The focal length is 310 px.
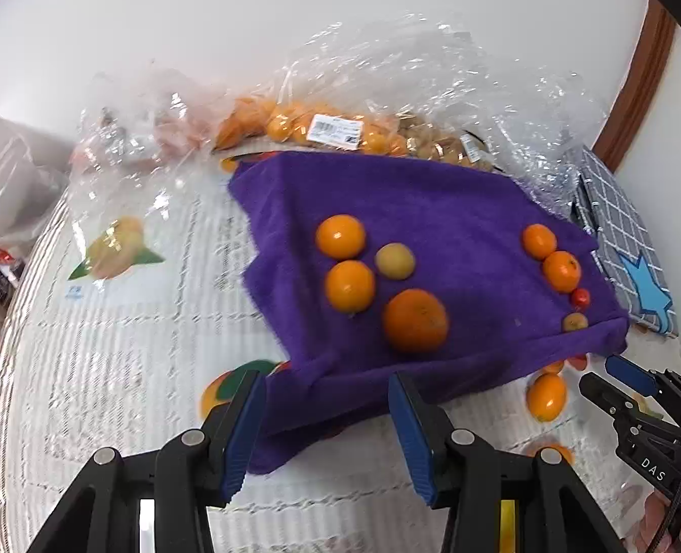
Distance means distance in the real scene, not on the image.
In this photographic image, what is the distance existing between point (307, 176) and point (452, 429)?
0.23 m

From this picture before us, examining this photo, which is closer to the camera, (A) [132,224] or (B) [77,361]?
(B) [77,361]

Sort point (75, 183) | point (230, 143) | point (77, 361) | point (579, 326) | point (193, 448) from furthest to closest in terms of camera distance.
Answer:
1. point (230, 143)
2. point (579, 326)
3. point (75, 183)
4. point (77, 361)
5. point (193, 448)

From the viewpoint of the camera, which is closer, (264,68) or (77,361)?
(77,361)

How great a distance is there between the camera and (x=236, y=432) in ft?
0.25

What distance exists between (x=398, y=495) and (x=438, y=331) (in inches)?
3.92

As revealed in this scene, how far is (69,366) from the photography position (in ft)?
0.47

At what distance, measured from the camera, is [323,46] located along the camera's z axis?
0.31 metres

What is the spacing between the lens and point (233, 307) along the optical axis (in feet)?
0.65

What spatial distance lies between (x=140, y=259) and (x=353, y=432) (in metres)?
0.20

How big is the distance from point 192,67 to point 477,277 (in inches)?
16.72

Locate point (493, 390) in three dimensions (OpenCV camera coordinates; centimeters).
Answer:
(11.1, 7.9, 19.3)

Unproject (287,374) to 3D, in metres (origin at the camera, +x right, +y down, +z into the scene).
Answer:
(-0.024, 0.045, 0.137)

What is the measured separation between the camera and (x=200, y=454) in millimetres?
65

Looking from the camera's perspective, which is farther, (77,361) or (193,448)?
(77,361)

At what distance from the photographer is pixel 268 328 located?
0.19m

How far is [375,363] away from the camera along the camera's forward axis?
0.18 meters

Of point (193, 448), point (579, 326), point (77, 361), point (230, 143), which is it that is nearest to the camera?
point (193, 448)

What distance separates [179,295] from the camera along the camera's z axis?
196mm

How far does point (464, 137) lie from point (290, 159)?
0.745 ft

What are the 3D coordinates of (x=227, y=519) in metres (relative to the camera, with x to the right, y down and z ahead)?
(-0.058, 0.125, 0.117)

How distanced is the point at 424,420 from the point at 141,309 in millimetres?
191

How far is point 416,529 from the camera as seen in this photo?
0.13 meters
